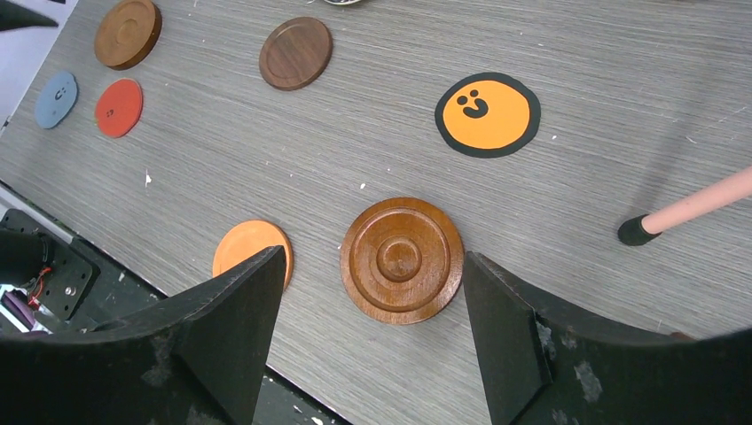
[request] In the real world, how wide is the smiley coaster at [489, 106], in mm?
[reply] Approx. 91 mm
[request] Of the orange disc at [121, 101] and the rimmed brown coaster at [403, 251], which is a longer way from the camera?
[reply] The orange disc
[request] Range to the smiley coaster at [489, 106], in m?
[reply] Approx. 0.342 m
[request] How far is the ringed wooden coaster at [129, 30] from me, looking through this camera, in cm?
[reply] Approx. 52.2 cm
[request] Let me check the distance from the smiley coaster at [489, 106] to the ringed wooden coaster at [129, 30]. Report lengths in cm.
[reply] Approx. 50.4 cm
